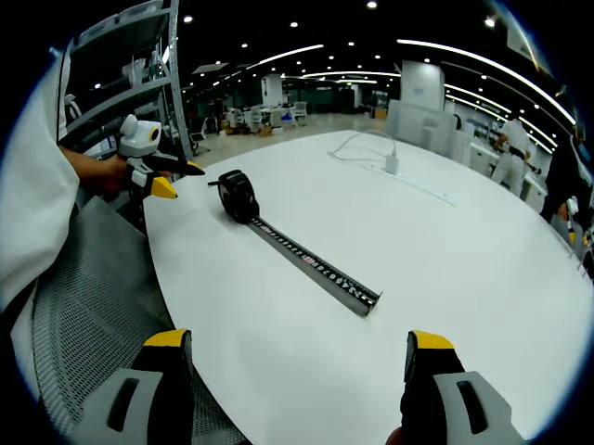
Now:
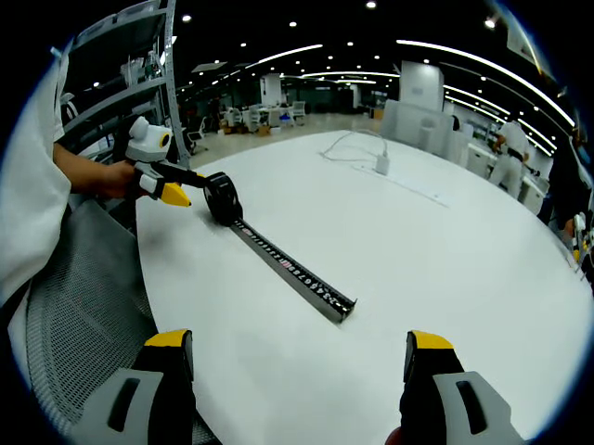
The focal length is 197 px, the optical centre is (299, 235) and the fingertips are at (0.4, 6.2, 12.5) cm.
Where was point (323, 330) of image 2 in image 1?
[343, 325]
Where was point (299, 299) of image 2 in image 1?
[323, 294]
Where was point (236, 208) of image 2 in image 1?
[252, 206]
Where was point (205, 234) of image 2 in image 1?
[221, 231]
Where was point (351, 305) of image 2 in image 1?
[376, 298]
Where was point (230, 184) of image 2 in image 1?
[247, 182]
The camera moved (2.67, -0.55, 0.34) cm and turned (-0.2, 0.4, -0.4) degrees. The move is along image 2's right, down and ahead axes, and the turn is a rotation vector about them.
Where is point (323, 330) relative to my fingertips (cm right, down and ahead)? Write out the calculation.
In image 1: (343, 325)
Lens distortion: too large to triangulate
Depth ≈ 18.9 cm
Right of the camera ≈ 2.5 cm
Down from the camera ≈ 10.0 cm
From the fingertips = (right, down, depth) - fingertips = (2.5, 10.0, 18.9) - (0.4, 6.2, 12.5) = (2.1, 3.8, 6.4) cm
Would the fingertips close on that exact spot? no
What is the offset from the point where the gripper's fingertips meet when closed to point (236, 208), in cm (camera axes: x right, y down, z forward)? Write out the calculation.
In image 1: (252, 206)
Lens distortion: too large to triangulate
Depth ≈ 32.4 cm
Right of the camera ≈ -10.9 cm
Down from the camera ≈ -4.7 cm
From the fingertips = (right, down, depth) - fingertips = (-10.9, -4.7, 32.4) - (0.4, 6.2, 12.5) = (-11.3, -10.9, 19.9) cm
Would the fingertips close on that exact spot? no
